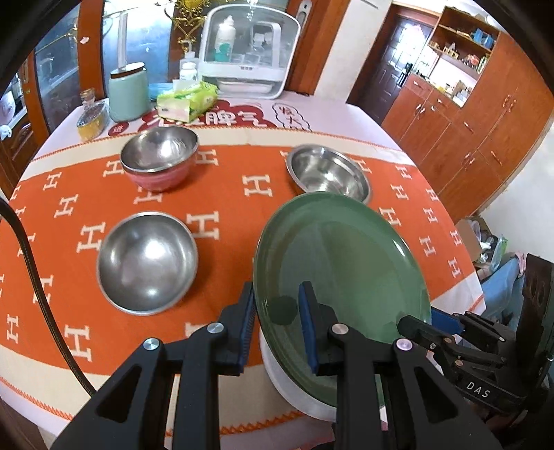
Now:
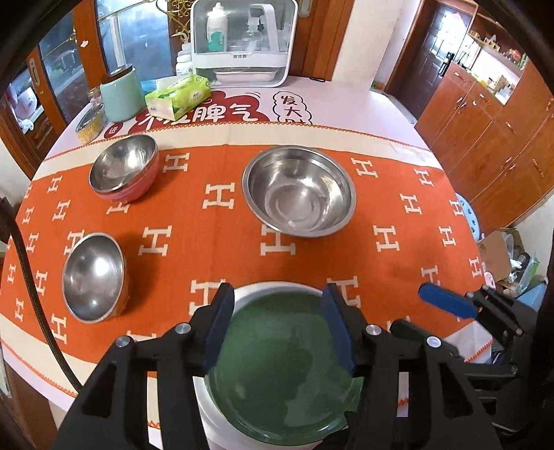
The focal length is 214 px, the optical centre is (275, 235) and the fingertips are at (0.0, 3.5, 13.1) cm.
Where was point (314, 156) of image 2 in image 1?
[333, 154]
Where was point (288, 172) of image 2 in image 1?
[313, 167]
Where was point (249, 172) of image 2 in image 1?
[290, 163]
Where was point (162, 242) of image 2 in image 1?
[211, 226]
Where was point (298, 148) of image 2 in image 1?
[319, 147]
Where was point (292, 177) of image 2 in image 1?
[316, 171]
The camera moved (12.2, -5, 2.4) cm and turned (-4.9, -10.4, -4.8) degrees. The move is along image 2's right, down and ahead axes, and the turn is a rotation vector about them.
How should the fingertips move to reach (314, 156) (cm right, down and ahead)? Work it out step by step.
In image 1: (333, 154)
Lens distortion: small
With the camera's turn undone = (333, 154) rotated by (4.9, 10.4, 4.8) degrees = (389, 133)
Disparity in x = 389 - 314 = 75 px
Pixels from centre = 389 - 275 = 114 px
Depth = (focal length * move right - pixels from centre * move ahead) / disparity = (214 * 12.2 - 114 * 2.4) / 75 = (2610.8 - 273.6) / 75 = 2337.2 / 75 = 31.2 cm
Right of the camera: about 6.1 cm
Down from the camera: about -12.3 cm
From the fingertips = (right, down, depth) - fingertips = (6.1, -12.3, 31.2) - (0.0, 3.5, 13.1) = (6.1, -15.8, 18.1) cm
If I closed now, would that point be between the fingertips? no
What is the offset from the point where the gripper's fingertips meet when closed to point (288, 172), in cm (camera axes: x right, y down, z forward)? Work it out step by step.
In image 1: (313, 167)
Lens distortion: small
With the camera's turn undone = (313, 167) rotated by (4.9, 10.4, 4.8) degrees = (364, 147)
Disparity in x = 364 - 288 = 76 px
Pixels from centre = 364 - 275 = 89 px
Depth = (focal length * move right - pixels from centre * move ahead) / disparity = (214 * 12.2 - 89 * 2.4) / 76 = (2610.8 - 213.6) / 76 = 2397.2 / 76 = 31.5 cm
Right of the camera: about 2.0 cm
Down from the camera: about -9.5 cm
From the fingertips = (right, down, depth) - fingertips = (2.0, -9.5, 31.5) - (0.0, 3.5, 13.1) = (2.0, -13.0, 18.4) cm
If I closed now, would that point be between the fingertips? no
